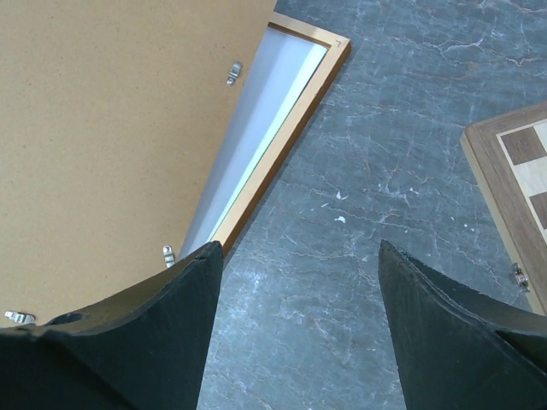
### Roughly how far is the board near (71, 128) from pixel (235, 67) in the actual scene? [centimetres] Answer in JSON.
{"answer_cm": 15.3}

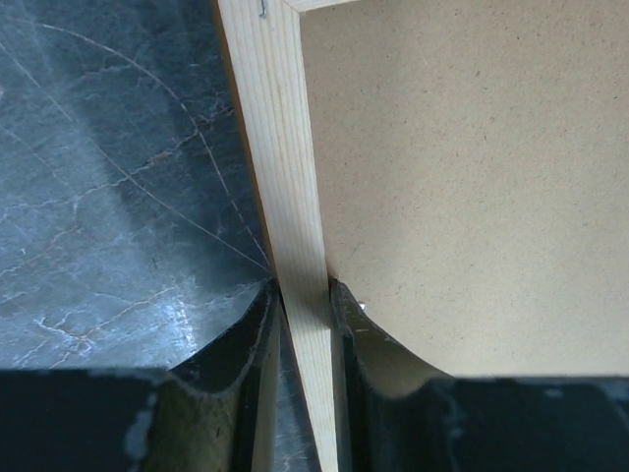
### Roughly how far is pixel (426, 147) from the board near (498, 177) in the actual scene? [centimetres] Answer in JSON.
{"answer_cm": 3.4}

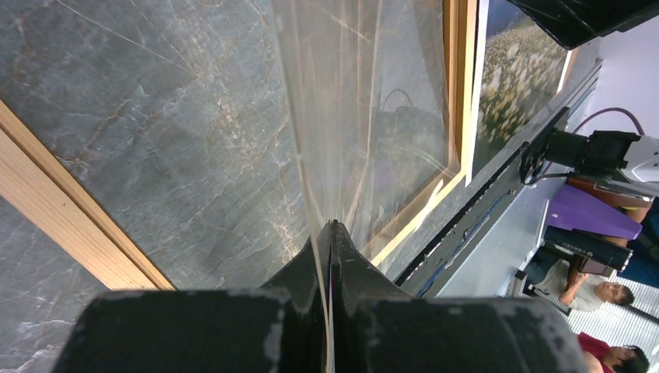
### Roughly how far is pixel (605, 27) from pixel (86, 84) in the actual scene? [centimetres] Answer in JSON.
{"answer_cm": 31.6}

